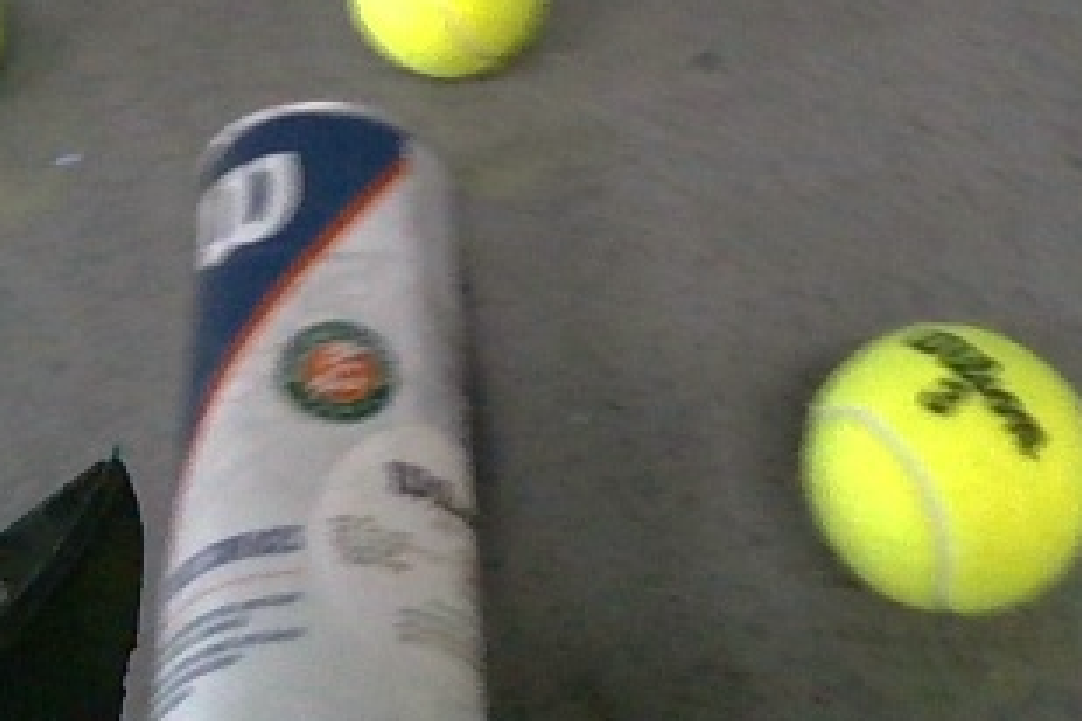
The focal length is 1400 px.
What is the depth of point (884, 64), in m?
0.473
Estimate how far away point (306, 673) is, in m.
0.280
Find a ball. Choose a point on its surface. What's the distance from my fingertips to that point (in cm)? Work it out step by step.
Where the fingertips would meet: at (699, 511), depth ≈ 10.0 cm
Ball: at (950, 446), depth ≈ 30.3 cm
Ahead = object depth - fingertip depth = 30.3 - 10.0 = 20.3 cm
Right of the fingertips ≈ 7.1 cm
Down from the fingertips ≈ 3.1 cm
Distance = sqrt(ahead^2 + right^2 + down^2) = sqrt(20.3^2 + 7.1^2 + 3.1^2) = 21.7 cm
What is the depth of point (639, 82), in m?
0.489
